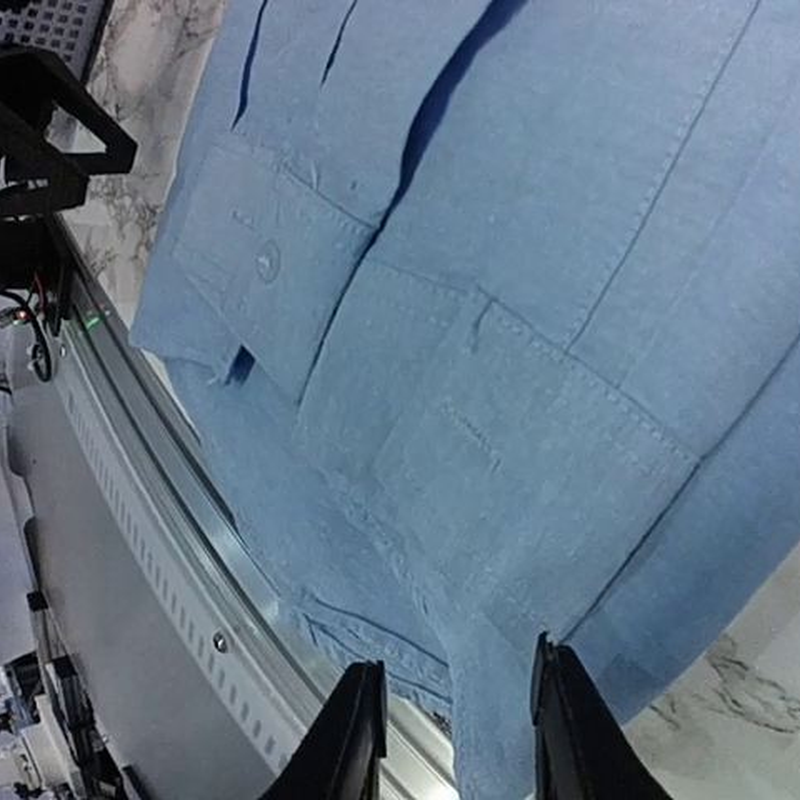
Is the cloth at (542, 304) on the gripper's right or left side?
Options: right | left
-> right
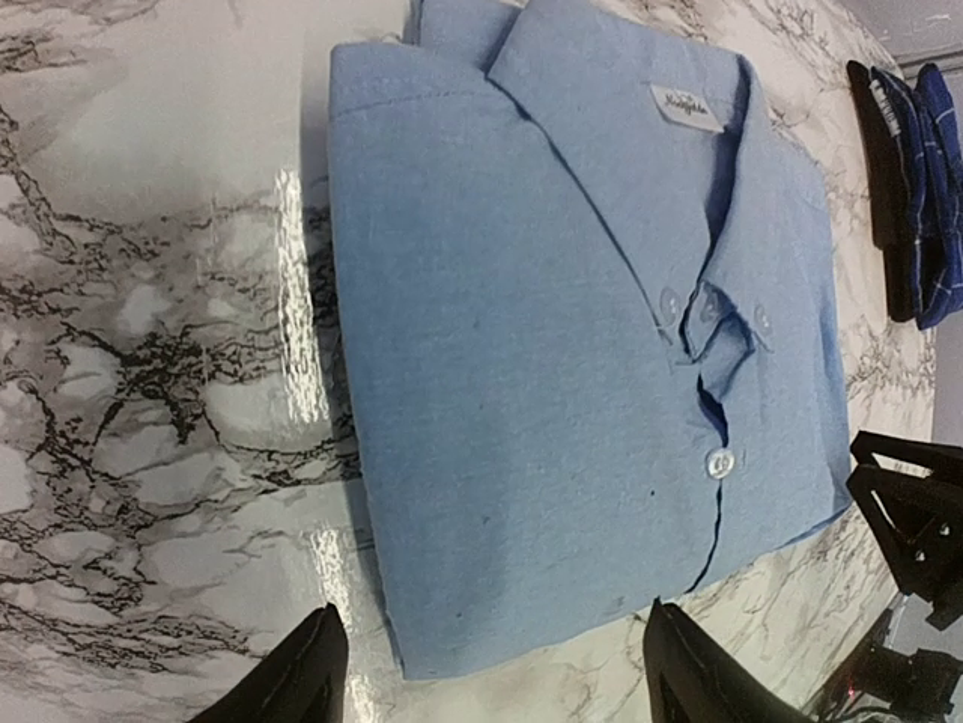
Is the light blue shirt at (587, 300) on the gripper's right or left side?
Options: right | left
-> right
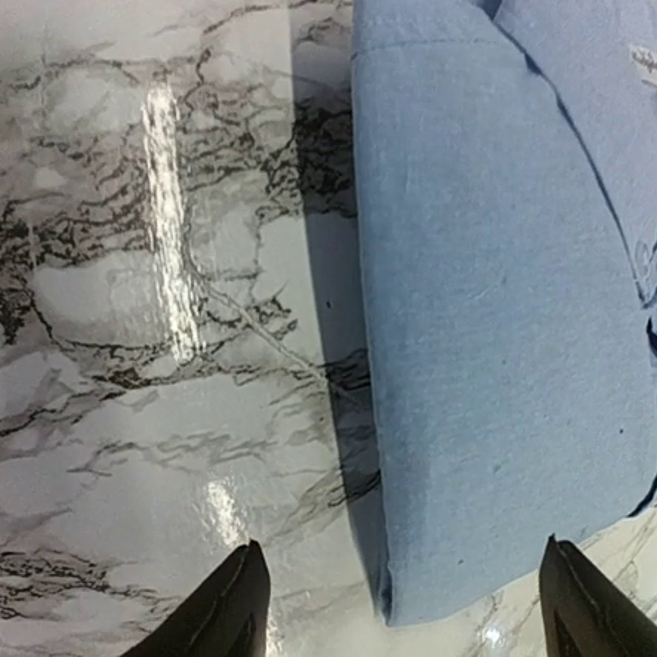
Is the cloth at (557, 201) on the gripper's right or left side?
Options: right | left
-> right
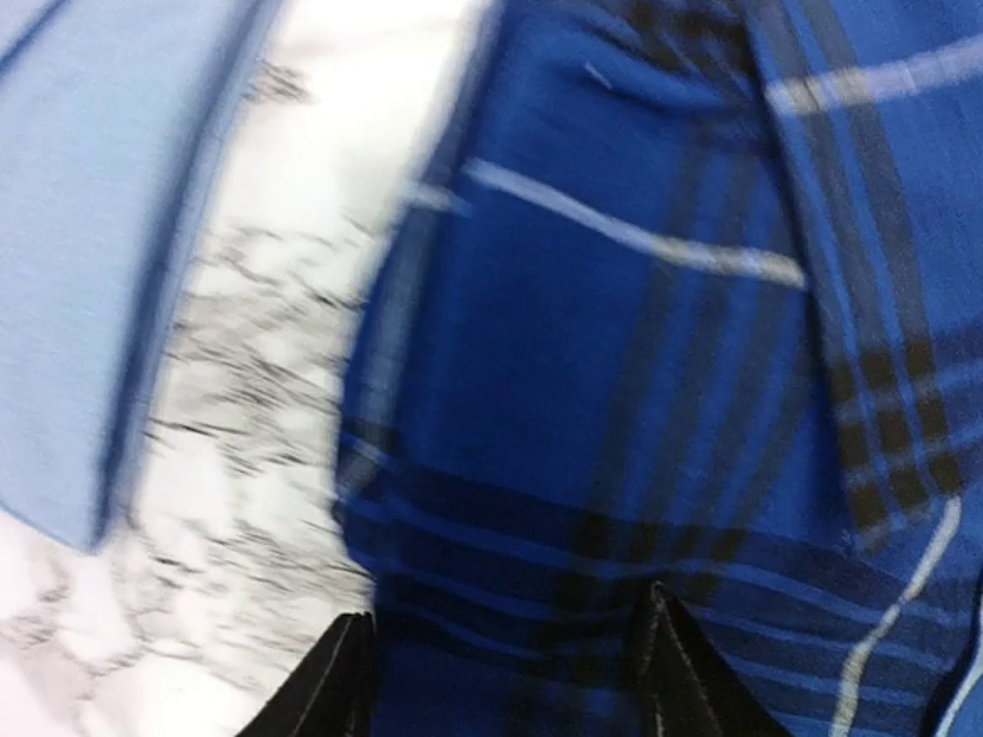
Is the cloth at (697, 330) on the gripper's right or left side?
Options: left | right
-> right
